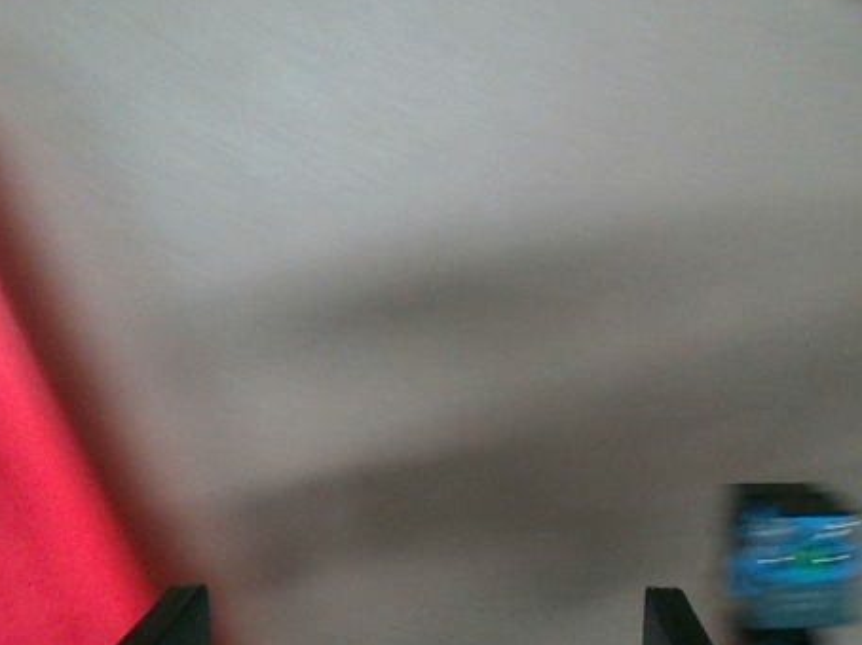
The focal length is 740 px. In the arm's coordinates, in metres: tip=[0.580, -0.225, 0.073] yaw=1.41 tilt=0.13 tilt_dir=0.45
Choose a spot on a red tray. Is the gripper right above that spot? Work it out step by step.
Red tray: pixel (27, 590)
Spot straight below the gripper: (425, 469)
Offset right in the picture ≈ -0.127 m
Offset up in the picture ≈ -0.033 m
Picture right, in the arm's axes = (cos(yaw), sin(yaw)) = (cos(1.41), sin(1.41)) = (0.160, 0.987)
Picture up, in the arm's axes = (-sin(yaw), cos(yaw)) = (-0.987, 0.160)
Move = offset right × picture right + offset up × picture up = -0.127 × (0.160, 0.987) + (-0.033) × (-0.987, 0.160) = (0.012, -0.131) m
Target = tip + move = (0.580, -0.225) + (0.012, -0.131) = (0.592, -0.356) m
Distance to move = √(0.012² + (-0.131)²) = 0.132 m
Lined up (within 0.02 m)? 0.132 ≥ 0.02, so no
